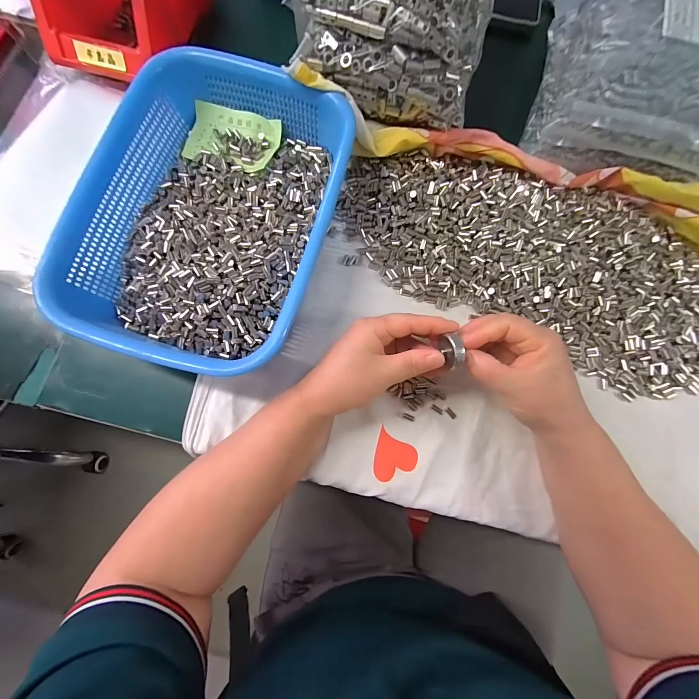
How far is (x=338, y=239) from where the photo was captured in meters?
0.34

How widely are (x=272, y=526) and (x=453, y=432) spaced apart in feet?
1.04

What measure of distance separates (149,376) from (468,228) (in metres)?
0.35

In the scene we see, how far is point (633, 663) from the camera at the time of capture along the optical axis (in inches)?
9.54

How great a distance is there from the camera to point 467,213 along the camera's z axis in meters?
0.33

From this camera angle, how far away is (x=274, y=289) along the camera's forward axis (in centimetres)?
29.1

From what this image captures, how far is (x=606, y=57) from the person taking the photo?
0.28 metres

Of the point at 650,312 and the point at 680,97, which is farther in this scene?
the point at 650,312

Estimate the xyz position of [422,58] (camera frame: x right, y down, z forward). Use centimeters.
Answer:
(6.2, -24.8, 26.7)

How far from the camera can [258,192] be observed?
0.32 m

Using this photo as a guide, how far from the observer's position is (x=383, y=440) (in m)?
0.30

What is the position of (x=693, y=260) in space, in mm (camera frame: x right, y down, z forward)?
(382, -99, 348)

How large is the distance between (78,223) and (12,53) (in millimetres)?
340

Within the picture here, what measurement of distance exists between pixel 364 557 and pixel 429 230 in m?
0.43

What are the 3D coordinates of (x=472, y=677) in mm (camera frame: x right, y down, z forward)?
(88, 234, 224)

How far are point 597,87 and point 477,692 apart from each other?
0.48 meters

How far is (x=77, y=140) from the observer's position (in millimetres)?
352

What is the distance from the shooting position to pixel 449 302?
0.33 meters

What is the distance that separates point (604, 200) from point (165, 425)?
51.1 cm

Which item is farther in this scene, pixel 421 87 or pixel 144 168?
pixel 144 168
